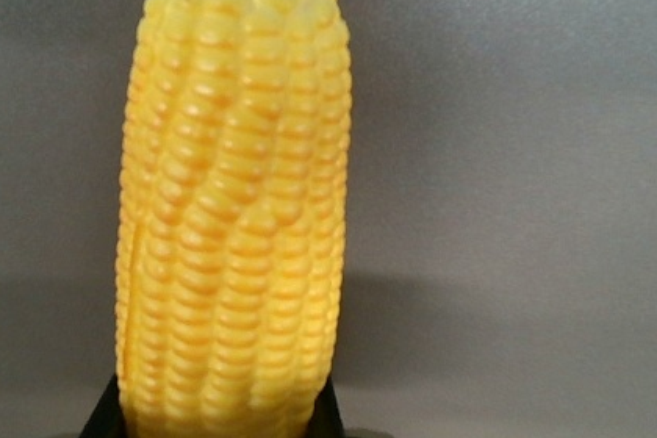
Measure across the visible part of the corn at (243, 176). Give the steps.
Actual span ~ 4.2 cm
Endpoints: (122, 171), (344, 181)
Span in the image = sqrt((344 - 122)**2 + (181 - 171)**2) = 222 px
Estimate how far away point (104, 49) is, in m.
0.135
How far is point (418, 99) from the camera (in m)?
0.133
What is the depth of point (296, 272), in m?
0.113
